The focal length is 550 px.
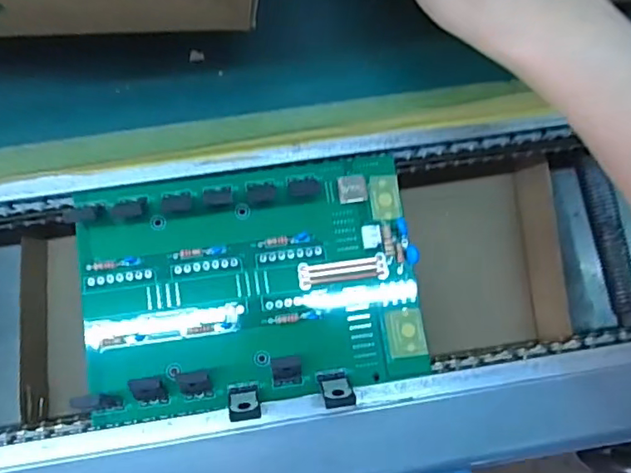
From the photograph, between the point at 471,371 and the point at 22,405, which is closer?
the point at 471,371

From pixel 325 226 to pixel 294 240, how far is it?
1.9 cm

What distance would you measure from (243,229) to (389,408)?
0.394 feet

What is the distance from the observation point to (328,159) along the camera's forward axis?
317 mm

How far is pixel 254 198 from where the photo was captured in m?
0.30

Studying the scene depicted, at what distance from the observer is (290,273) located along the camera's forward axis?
0.985ft

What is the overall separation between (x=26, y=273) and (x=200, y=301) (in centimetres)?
14.7

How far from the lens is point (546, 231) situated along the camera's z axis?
0.40 m

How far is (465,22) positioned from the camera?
9.55 inches

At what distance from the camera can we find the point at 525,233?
420 millimetres

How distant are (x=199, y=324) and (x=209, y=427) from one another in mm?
52

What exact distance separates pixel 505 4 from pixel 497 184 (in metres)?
0.23

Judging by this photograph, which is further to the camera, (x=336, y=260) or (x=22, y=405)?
(x=22, y=405)

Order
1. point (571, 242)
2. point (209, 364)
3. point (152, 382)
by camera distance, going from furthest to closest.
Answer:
1. point (571, 242)
2. point (209, 364)
3. point (152, 382)

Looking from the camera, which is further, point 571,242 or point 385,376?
point 571,242

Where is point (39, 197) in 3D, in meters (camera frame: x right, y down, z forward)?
(-0.152, -0.021, 0.293)

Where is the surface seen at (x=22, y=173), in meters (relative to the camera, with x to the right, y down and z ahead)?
(-0.156, -0.034, 0.284)

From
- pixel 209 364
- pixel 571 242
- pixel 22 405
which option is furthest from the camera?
pixel 571 242

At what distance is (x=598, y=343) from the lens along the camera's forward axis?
1.033 feet

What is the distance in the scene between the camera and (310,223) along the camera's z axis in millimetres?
306

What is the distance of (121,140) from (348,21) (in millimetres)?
147

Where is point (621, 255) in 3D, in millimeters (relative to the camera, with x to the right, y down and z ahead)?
(206, 13, 391)

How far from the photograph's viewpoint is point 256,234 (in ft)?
0.99
